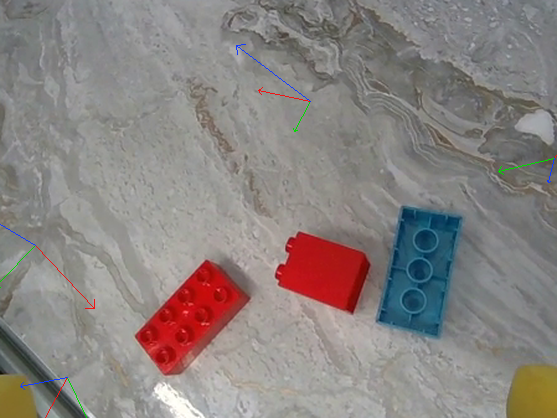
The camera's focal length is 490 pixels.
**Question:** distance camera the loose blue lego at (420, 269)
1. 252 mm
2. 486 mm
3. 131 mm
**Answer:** 1.

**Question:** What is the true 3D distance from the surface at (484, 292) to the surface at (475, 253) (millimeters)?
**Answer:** 21 mm

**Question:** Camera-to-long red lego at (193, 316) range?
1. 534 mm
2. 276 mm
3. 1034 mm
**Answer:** 2.

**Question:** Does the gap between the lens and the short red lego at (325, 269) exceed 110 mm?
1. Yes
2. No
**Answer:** 1.

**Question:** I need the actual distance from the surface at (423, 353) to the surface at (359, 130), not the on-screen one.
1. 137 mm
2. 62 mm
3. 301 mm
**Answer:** 1.

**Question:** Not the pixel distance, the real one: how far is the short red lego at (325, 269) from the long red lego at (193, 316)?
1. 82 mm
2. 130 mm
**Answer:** 1.

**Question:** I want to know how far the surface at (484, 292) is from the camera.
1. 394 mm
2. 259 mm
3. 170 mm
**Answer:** 2.

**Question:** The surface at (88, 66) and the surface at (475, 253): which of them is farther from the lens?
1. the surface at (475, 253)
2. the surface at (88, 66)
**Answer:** 2.

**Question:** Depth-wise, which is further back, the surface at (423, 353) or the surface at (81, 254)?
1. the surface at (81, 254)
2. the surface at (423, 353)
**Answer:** 1.

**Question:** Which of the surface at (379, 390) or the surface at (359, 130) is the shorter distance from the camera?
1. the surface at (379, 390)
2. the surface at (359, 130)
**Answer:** 1.

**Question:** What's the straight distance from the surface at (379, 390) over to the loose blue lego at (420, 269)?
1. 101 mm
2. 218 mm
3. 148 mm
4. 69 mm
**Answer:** 4.

